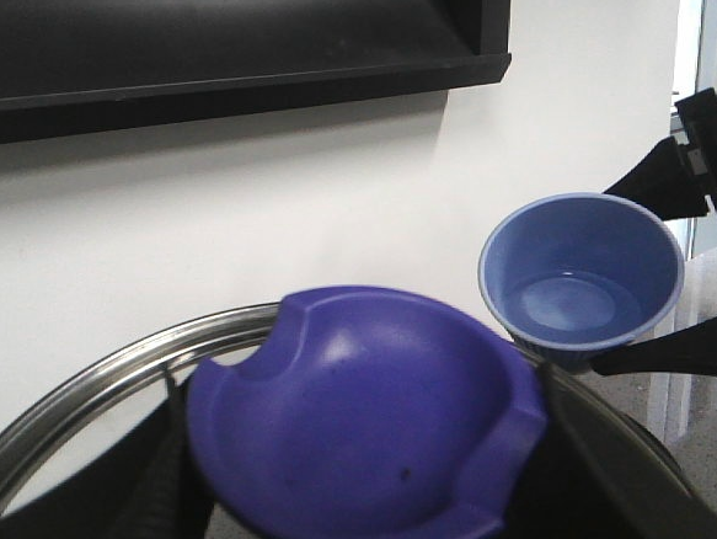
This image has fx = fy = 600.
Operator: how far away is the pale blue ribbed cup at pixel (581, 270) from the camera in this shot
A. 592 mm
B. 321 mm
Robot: B.
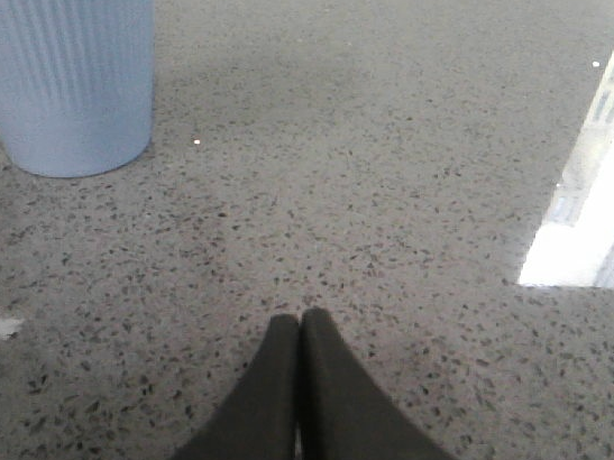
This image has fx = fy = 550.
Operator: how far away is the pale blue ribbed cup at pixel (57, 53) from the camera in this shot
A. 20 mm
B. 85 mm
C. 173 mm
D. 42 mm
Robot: C.
